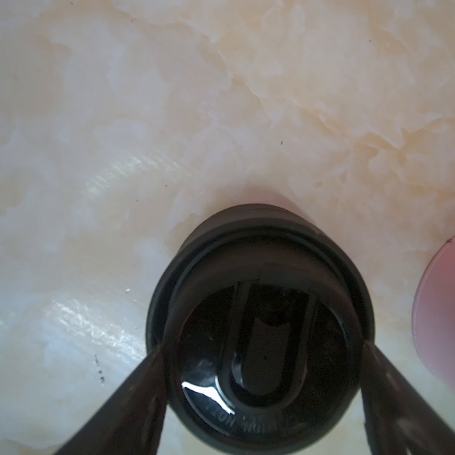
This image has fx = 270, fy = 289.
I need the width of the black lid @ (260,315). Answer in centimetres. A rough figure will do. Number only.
8
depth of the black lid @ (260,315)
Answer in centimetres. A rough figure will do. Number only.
9
